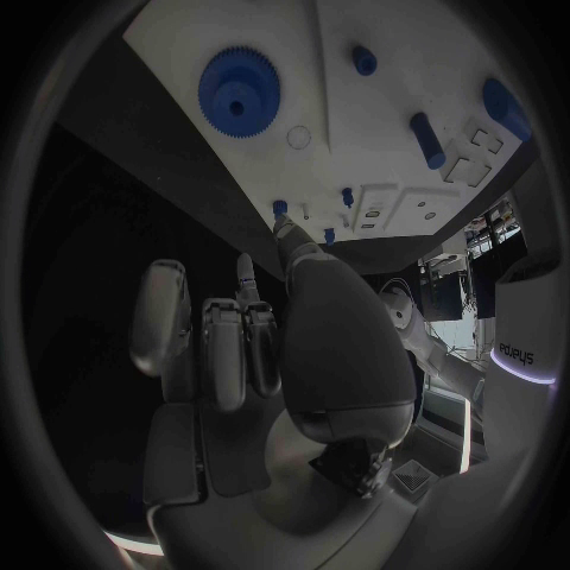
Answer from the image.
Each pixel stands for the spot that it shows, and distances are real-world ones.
A straight line from pixel (361, 229) to pixel (350, 190) would be 10.6 cm long.
Judging by eye, pixel (353, 220) is 26.7 cm from the camera.
Comparing pixel (418, 241) and pixel (350, 190), the more distant object is pixel (418, 241).
From the viewpoint of this photo, pixel (361, 229) is 27.8 cm away.
From the viewpoint of this photo, pixel (211, 147) is 13.0 cm away.
The distance from the camera to pixel (361, 239) is 34.3 cm.
Judging by eye, pixel (309, 215) is 25.7 cm from the camera.
As the crow flies, pixel (211, 147) to pixel (309, 215) is 17.4 cm.
